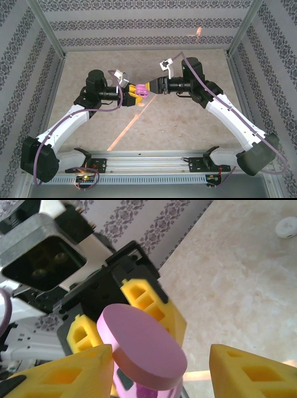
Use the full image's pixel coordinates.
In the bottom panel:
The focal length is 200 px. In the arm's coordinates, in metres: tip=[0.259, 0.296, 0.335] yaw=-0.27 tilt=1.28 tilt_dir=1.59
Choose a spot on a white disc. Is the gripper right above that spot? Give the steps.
White disc: pixel (289, 226)
Going straight down, the gripper lands at: (163, 353)
Error right in the image ≈ 0.094 m
Error up in the image ≈ 0.324 m
Image right, in the arm's axes = (cos(yaw), sin(yaw)) = (cos(-0.27), sin(-0.27)) = (0.964, -0.267)
Image up, in the arm's axes = (-sin(yaw), cos(yaw)) = (0.267, 0.964)
Move = error right × image right + error up × image up = 0.094 × (0.964, -0.267) + 0.324 × (0.267, 0.964) = (0.177, 0.287) m
Target = tip + move = (0.259, 0.296) + (0.177, 0.287) = (0.436, 0.583) m
Distance to move = √(0.177² + 0.287²) = 0.337 m
Lined up (within 0.02 m)? 0.337 ≥ 0.02, so no
